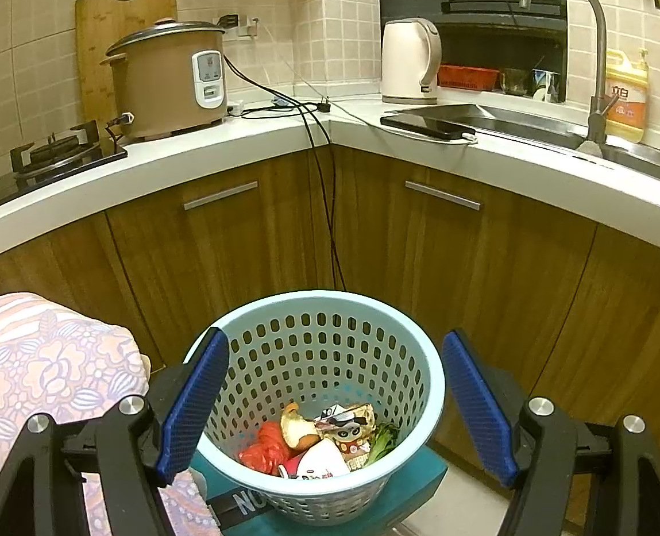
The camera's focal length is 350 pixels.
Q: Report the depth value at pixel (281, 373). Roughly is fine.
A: Somewhere near 49 cm.
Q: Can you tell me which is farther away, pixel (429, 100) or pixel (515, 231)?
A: Pixel (429, 100) is the more distant one.
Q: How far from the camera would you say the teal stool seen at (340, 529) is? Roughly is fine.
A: Around 40 cm.
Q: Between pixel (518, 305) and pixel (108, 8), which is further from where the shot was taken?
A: I'd go with pixel (108, 8).
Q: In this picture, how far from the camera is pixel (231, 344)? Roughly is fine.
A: Pixel (231, 344) sits about 42 cm away.
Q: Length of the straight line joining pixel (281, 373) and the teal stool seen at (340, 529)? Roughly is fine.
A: Around 25 cm, point to point.
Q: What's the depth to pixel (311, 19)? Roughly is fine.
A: Its depth is about 98 cm.
